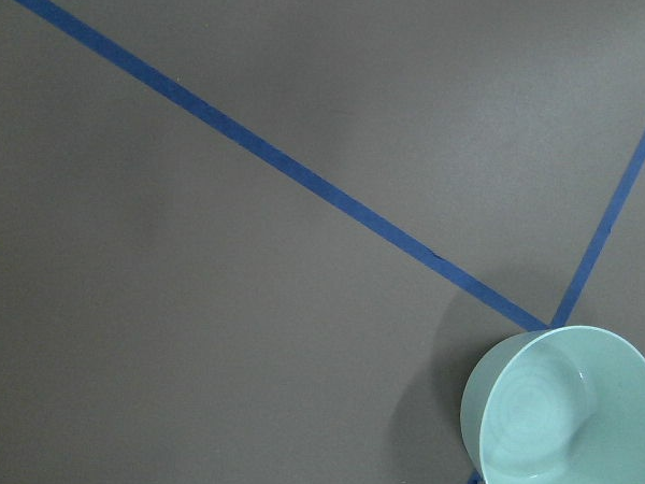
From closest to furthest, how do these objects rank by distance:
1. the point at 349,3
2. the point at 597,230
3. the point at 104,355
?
the point at 104,355 → the point at 349,3 → the point at 597,230

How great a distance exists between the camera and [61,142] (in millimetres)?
263

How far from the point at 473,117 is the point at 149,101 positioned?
0.626ft

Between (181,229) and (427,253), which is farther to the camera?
(427,253)

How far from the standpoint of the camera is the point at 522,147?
1.033ft

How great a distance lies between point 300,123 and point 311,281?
9.1cm

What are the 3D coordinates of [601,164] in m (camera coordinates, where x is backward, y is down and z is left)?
(-0.326, -0.051, -0.184)

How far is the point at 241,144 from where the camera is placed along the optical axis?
280 millimetres

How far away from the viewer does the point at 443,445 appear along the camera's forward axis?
0.303 metres

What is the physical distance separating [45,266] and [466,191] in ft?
0.791

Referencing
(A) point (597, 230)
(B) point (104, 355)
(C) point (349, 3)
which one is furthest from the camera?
(A) point (597, 230)

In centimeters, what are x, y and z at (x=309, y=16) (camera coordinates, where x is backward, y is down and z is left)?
(-28.8, -13.0, 0.8)

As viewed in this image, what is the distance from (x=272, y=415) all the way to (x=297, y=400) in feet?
0.053

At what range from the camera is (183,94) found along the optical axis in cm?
27.4

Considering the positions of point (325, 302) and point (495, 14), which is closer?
point (325, 302)

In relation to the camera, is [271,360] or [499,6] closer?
[271,360]

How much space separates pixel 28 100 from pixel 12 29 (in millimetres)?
37

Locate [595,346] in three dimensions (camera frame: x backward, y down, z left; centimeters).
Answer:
(-29.2, 6.2, -16.1)

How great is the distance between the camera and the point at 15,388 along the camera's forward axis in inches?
10.18

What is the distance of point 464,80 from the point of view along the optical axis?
30.7cm

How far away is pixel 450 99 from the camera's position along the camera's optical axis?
0.305 metres

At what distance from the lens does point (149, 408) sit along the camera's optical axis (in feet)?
0.888

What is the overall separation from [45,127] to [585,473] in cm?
37.1
